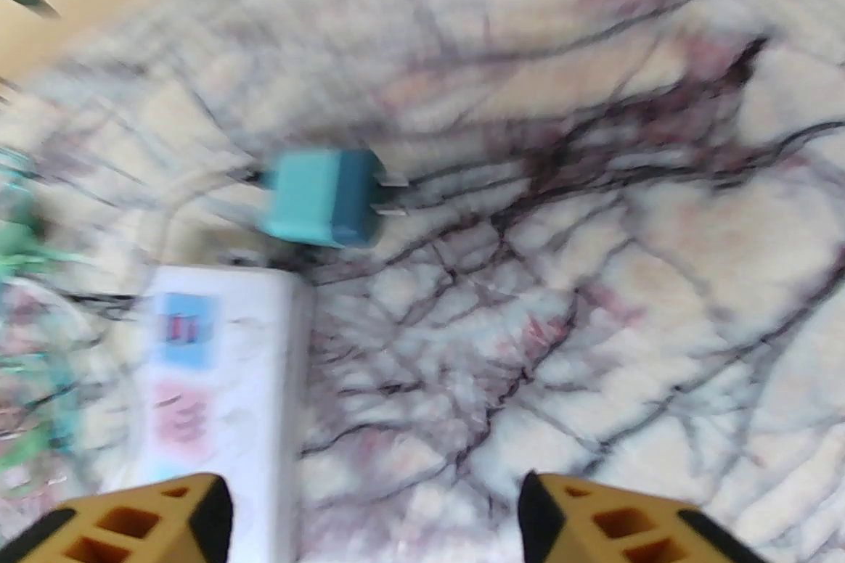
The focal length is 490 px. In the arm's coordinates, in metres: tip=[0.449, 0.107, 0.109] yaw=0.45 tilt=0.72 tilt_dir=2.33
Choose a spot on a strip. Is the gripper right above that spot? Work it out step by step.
Strip: pixel (217, 368)
Where the gripper would land: (459, 390)
Offset right in the picture ≈ -0.100 m
Offset up in the picture ≈ 0.008 m
Picture right, in the arm's axes = (cos(yaw), sin(yaw)) = (cos(0.45), sin(0.45)) = (0.900, 0.435)
Picture up, in the arm's axes = (-sin(yaw), cos(yaw)) = (-0.435, 0.900)
Move = offset right × picture right + offset up × picture up = -0.100 × (0.900, 0.435) + 0.008 × (-0.435, 0.900) = (-0.093, -0.036) m
Goal = tip + move = (0.449, 0.107) + (-0.093, -0.036) = (0.356, 0.071) m
Length of the move = √((-0.093)² + (-0.036)²) = 0.100 m
Lined up (within 0.02 m)? 0.100 ≥ 0.02, so no
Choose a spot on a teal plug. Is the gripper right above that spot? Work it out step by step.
Teal plug: pixel (323, 199)
Where the gripper would land: (459, 390)
Offset right in the picture ≈ -0.053 m
Offset up in the picture ≈ 0.081 m
Picture right, in the arm's axes = (cos(yaw), sin(yaw)) = (cos(0.45), sin(0.45)) = (0.900, 0.435)
Picture up, in the arm's axes = (-sin(yaw), cos(yaw)) = (-0.435, 0.900)
Move = offset right × picture right + offset up × picture up = -0.053 × (0.900, 0.435) + 0.081 × (-0.435, 0.900) = (-0.083, 0.050) m
Goal = tip + move = (0.449, 0.107) + (-0.083, 0.050) = (0.366, 0.157) m
Length of the move = √((-0.083)² + 0.050²) = 0.097 m
Lined up (within 0.02 m)? 0.097 ≥ 0.02, so no
